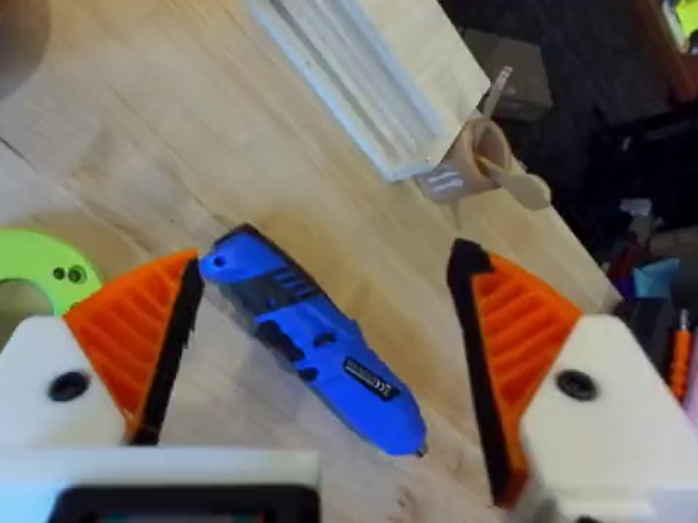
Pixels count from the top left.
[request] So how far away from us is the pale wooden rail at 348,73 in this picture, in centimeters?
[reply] 40.4 cm.
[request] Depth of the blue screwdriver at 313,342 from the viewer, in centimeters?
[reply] 33.1 cm.
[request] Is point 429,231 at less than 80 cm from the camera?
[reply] Yes.
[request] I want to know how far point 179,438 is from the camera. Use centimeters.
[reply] 30.6 cm.
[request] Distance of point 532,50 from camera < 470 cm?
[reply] Yes.
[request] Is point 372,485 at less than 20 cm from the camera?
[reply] No.
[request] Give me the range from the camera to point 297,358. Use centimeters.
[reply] 33.2 cm.
